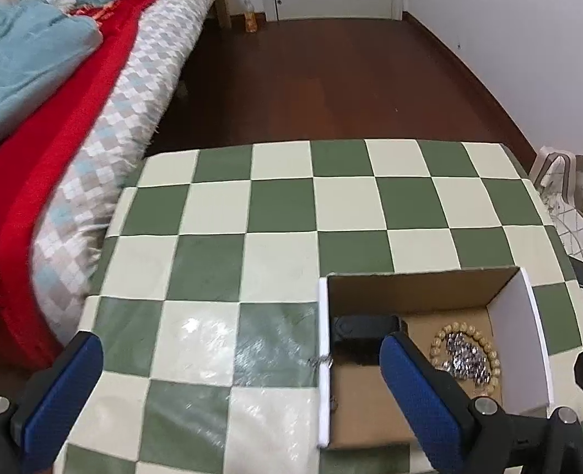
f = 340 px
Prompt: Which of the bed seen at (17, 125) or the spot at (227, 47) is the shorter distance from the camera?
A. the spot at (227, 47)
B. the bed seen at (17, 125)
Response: B.

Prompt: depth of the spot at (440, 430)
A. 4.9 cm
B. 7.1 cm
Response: B.

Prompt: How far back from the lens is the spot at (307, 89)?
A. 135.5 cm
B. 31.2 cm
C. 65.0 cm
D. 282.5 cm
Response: A.

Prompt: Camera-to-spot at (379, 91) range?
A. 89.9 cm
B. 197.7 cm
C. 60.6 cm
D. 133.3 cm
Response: D.

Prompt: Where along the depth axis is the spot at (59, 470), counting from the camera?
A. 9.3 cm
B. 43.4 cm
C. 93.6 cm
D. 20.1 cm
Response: D.

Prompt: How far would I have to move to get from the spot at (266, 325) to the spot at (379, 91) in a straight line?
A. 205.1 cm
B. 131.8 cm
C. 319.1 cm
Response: B.

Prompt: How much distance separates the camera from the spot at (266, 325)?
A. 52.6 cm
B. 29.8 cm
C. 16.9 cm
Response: B.

